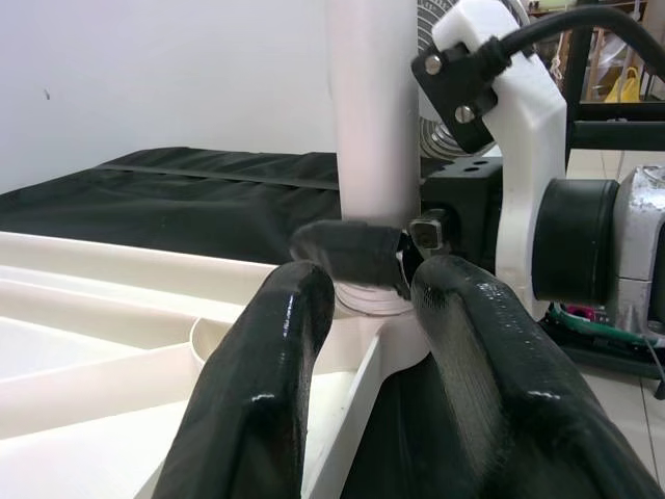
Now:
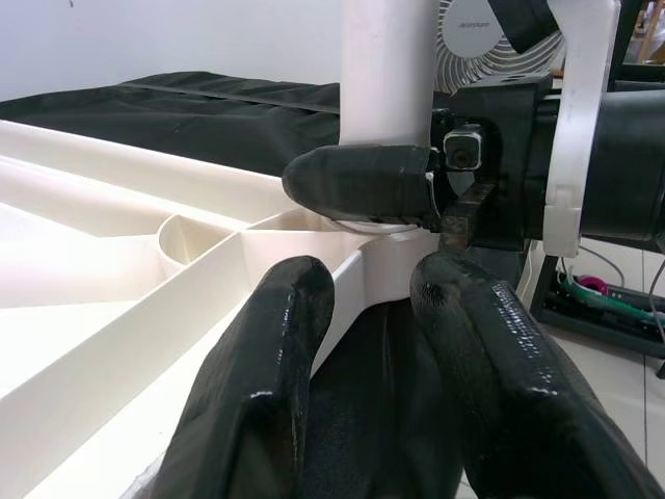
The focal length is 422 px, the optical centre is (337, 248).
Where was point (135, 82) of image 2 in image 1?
[114, 163]
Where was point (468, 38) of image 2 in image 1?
hidden
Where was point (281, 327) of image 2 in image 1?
on the gripper
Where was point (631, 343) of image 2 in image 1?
[625, 366]
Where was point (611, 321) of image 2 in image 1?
[603, 346]
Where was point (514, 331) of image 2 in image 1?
on the gripper
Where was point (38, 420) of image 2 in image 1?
out of view
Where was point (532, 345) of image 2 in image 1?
on the gripper
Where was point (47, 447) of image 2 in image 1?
out of view
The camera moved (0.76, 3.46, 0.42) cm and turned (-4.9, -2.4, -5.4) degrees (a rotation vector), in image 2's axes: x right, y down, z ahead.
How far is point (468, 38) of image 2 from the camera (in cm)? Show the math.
Same point in image 1: hidden, so can't triangulate
Depth by eye: about 46.8 cm
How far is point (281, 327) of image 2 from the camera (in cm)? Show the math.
Same point in image 1: it moves with the camera, so can't triangulate
Depth by eye: about 6.7 cm
